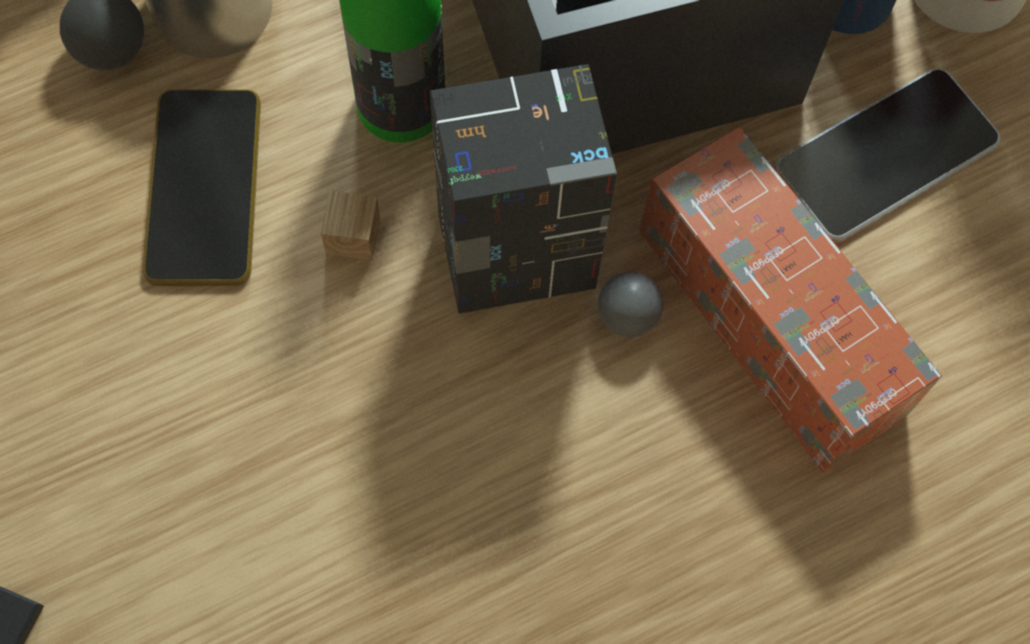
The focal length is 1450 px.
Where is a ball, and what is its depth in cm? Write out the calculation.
Position in the image: (630, 304)
Edges: (598, 304), (663, 304)
Size in the image = 663 − 598 = 65 px
Actual size ≈ 4.2 cm
Distance = focal length × actual size / size in the image = 1450 × 4.2 / 65 = 93.7 cm
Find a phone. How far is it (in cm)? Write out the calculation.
Position in the image: (203, 188)
Edges: (150, 184), (255, 190)
Size in the image = √((255 − 150)² + (190 − 184)²) = 105 px
Actual size ≈ 7.1 cm
Distance = focal length × actual size / size in the image = 1450 × 7.1 / 105 = 98.0 cm
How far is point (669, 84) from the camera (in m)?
0.938
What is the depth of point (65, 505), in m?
0.908
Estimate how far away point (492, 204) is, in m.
0.819
